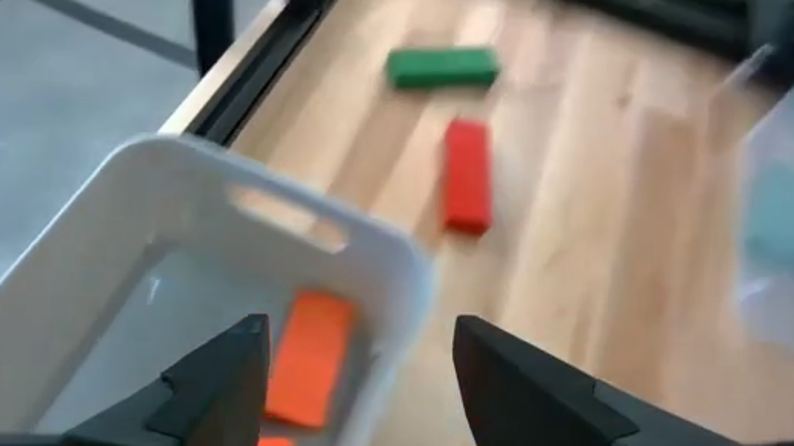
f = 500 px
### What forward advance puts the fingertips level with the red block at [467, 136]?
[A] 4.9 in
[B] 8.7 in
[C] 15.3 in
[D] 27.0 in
[B] 8.7 in

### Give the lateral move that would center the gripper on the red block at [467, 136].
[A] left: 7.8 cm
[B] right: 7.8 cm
[B] right: 7.8 cm

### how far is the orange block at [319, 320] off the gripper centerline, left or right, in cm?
left: 1.3 cm

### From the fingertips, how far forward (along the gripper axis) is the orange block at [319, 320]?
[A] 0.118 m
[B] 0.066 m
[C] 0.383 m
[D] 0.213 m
[A] 0.118 m

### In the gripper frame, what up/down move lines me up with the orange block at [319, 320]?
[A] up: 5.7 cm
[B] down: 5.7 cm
[B] down: 5.7 cm

